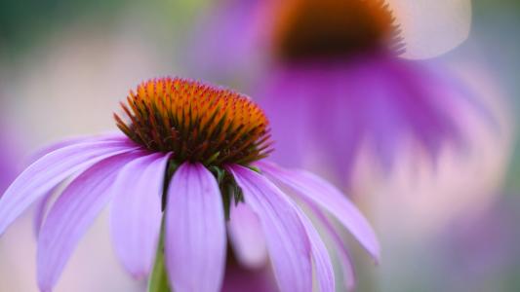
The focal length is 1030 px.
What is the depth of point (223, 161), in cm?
23.5
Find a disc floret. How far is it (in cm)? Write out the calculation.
Pixel: (196, 123)
Edges: (122, 107), (268, 138)
Size in the image = √((268 − 122)² + (138 − 107)²) = 149 px
Actual size ≈ 3.5 cm
Distance = focal length × actual size ÷ size in the image = 1030 × 3.5 ÷ 149 = 24.2 cm
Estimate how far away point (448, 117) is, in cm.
34.5
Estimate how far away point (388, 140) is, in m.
0.33
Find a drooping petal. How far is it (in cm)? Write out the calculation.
Pixel: (138, 212)
Edges: (132, 274), (145, 156)
Size in the image = √((145 − 132)² + (274 − 156)²) = 119 px
Actual size ≈ 2.2 cm
Distance = focal length × actual size ÷ size in the image = 1030 × 2.2 ÷ 119 = 19.0 cm
